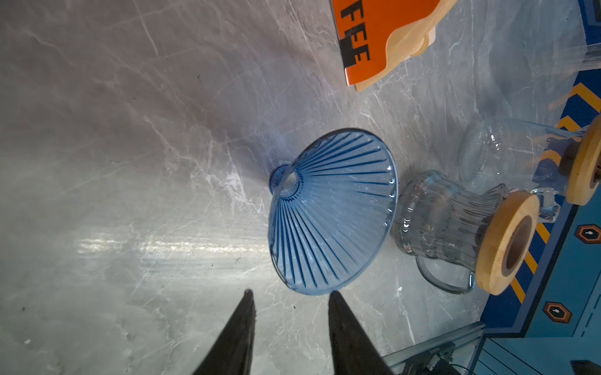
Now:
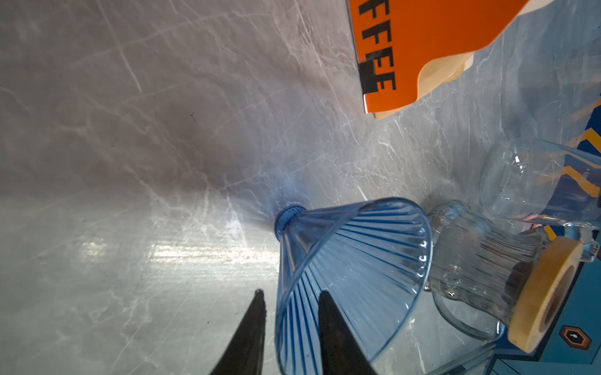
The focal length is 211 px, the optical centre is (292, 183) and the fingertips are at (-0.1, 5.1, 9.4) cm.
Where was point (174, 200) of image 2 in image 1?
[183, 150]
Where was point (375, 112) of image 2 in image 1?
[355, 84]
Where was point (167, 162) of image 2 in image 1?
[178, 116]
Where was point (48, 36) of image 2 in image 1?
[87, 5]
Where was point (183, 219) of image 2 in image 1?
[191, 168]
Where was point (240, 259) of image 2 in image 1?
[239, 209]
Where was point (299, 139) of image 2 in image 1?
[289, 104]
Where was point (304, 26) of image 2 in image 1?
[291, 6]
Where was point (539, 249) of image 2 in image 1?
[500, 202]
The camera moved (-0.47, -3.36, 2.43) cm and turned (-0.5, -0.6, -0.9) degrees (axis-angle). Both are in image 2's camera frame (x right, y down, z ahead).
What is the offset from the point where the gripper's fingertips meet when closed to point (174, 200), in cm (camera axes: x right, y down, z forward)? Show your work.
In image 1: (183, 150)
Lens distortion: small
With the camera's turn undone = (183, 150) rotated by (0.5, 0.6, 0.9) degrees = (186, 147)
Shift in y = 147 - 200 = -53 px
Pixels from centre = 147 - 183 = -36 px
Depth = (focal length * move down - pixels from centre * move ahead) / shift = (211 * (-3.36) - (-36) * 2.43) / (-53) = (-708.96 - (-87.48)) / (-53) = -621.48 / (-53) = 11.7 cm
Right of the camera = (x - centre x) * depth / focal length = (174 - 292) * 11.7 / 211 = -6.5 cm
Down from the camera = (y - centre y) * depth / focal length = (200 - 183) * 11.7 / 211 = 0.9 cm
Offset = (right, down, depth) - fingertips = (-6.5, 0.9, 11.7) - (-0.1, 5.1, 9.4) = (-6.4, -4.2, 2.3) cm
Between the fingers? no
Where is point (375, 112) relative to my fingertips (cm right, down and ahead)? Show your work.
In image 1: (355, 84)
Lens distortion: small, but non-square pixels can throw off triangulation
Estimated depth ~ 16.6 cm
Right of the camera ~ 6.5 cm
Down from the camera ~ -5.3 cm
Offset = (right, down, depth) - fingertips = (6.5, -5.3, 16.6) - (-0.1, 5.1, 9.4) = (6.6, -10.4, 7.2) cm
Between the fingers? no
